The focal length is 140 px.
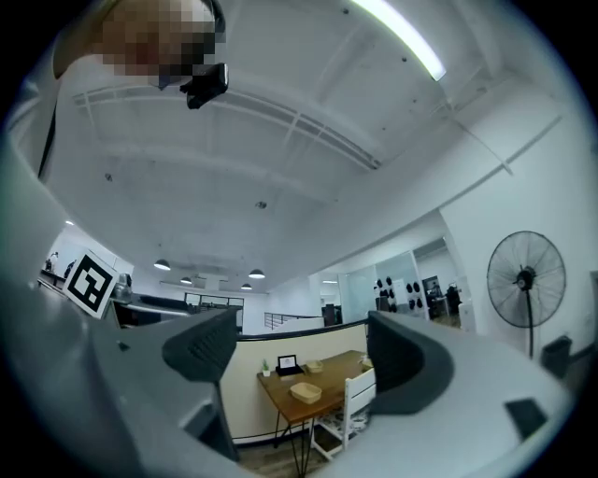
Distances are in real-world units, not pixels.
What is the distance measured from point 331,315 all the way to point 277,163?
130.32 inches

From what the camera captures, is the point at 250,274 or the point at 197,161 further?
the point at 250,274

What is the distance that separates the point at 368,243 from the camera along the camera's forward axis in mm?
2228

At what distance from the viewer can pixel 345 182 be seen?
2.86 m

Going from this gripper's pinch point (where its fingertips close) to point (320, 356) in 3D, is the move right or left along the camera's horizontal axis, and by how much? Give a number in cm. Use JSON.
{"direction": "right", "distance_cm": 18.9}

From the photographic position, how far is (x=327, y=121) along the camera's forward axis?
152.7 centimetres

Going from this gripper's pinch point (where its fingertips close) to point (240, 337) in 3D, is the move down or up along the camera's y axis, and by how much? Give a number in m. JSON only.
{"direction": "down", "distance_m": 0.680}

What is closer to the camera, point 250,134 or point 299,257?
point 250,134

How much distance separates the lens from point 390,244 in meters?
3.67

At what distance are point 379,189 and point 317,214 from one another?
6.186 feet

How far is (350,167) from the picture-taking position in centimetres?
248.0

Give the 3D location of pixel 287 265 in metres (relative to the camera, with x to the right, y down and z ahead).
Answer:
(-0.503, 0.839, 5.044)

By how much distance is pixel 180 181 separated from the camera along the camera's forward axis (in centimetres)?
230.6

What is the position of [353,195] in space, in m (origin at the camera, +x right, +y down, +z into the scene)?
(1.063, -0.954, 2.683)

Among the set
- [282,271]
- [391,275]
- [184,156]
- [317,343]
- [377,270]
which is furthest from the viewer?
[282,271]

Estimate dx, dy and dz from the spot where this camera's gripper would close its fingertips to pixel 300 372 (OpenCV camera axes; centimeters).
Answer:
(0.1, 93.1, 74.0)

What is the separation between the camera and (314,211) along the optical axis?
3.70m

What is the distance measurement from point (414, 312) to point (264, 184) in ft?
15.09

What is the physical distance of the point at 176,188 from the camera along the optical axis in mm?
2410

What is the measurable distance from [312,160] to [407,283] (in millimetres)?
3699

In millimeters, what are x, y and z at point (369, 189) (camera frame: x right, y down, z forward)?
(1245, -961, 2338)

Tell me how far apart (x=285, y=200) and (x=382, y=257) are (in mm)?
3190

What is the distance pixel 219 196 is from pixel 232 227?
1186 millimetres

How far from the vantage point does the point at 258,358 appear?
873 millimetres

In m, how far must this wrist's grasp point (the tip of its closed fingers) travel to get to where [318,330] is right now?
1.42

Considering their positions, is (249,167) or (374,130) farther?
(249,167)

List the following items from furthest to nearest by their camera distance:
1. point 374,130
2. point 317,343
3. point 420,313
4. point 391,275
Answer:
point 391,275 → point 420,313 → point 374,130 → point 317,343
